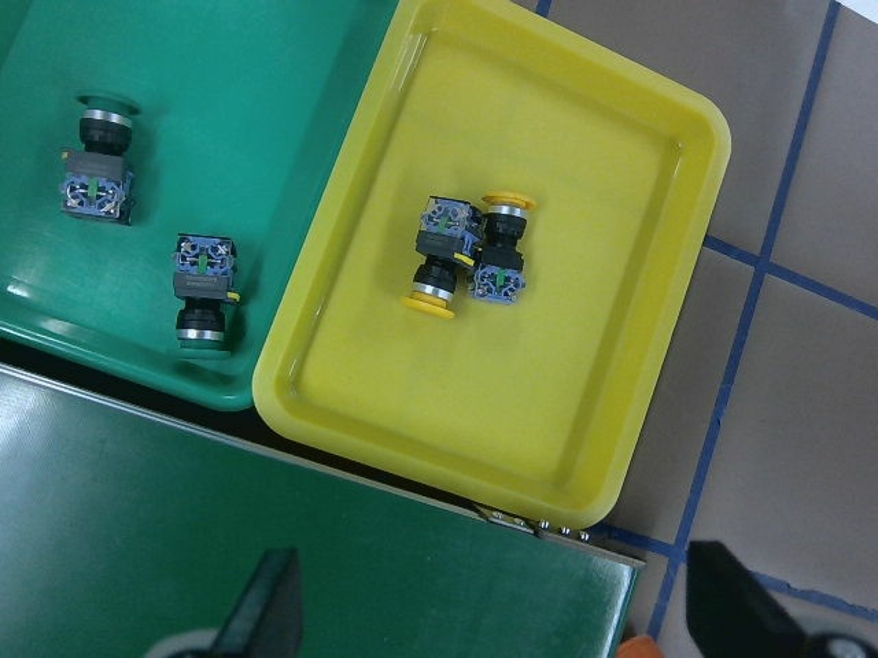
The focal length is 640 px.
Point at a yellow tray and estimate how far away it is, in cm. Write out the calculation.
Pixel: (511, 407)
Edges: (421, 480), (570, 33)
Apparent size = √((570 − 421)² + (480 − 33)²) = 471 px
Actual size ≈ 32.8 cm
Depth = focal length × actual size ÷ apparent size = 640 × 32.8 ÷ 471 = 44.6 cm
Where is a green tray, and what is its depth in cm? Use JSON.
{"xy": [244, 88], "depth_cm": 43.2}
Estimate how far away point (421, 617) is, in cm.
37.7
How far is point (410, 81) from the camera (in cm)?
45.1
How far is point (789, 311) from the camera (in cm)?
50.9
